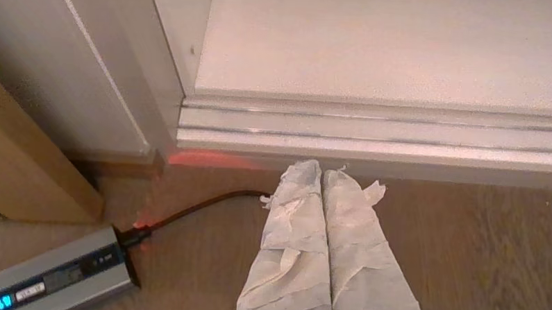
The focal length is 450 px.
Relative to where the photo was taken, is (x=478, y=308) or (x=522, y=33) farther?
(x=522, y=33)

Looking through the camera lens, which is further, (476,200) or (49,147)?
(476,200)

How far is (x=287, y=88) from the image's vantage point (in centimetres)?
79.9

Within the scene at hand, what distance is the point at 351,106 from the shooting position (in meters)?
0.786

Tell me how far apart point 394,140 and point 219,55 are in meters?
0.345

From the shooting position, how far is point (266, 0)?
89.7 centimetres

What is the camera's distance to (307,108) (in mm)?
784

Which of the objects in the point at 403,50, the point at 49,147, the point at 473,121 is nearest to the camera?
the point at 49,147

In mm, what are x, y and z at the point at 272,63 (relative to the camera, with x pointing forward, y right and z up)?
(824, -7, 162)

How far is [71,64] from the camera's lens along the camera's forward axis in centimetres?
57.0

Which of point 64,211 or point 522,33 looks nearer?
point 64,211

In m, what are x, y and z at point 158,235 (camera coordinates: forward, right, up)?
(0.749, -0.198, -0.136)

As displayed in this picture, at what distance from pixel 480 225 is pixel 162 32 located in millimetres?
597

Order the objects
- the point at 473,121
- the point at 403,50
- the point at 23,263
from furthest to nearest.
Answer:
the point at 403,50 → the point at 473,121 → the point at 23,263

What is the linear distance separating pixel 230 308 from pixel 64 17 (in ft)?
1.507

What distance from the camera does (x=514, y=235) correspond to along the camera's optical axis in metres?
0.740

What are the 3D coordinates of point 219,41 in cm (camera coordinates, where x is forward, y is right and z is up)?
(84.9, -10.5, 20.6)

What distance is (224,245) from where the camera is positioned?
2.425 ft

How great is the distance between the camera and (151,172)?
30.65 inches

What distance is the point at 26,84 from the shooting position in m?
0.610

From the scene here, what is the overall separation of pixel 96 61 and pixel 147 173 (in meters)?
0.263

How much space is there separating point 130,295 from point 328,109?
44.6 centimetres

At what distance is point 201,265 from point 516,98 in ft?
1.977
